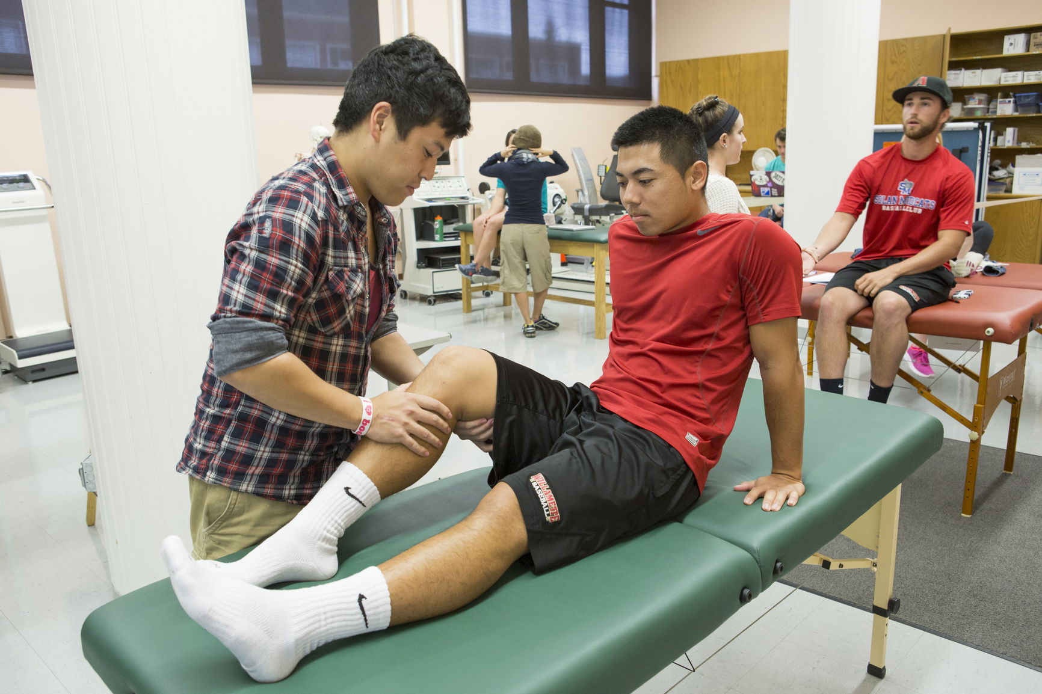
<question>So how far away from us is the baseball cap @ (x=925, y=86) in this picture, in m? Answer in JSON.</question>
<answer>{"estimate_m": 3.338}</answer>
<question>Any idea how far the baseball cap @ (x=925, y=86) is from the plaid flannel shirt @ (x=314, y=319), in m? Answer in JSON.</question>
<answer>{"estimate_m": 2.346}</answer>
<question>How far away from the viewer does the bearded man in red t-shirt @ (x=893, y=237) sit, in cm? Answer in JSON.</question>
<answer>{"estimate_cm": 353.5}</answer>
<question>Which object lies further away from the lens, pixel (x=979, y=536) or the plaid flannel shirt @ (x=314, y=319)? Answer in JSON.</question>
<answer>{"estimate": "pixel (x=979, y=536)"}</answer>
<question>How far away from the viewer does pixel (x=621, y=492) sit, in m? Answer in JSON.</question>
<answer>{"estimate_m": 1.932}</answer>
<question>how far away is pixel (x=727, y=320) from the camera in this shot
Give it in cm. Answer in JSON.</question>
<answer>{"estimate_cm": 209.6}</answer>
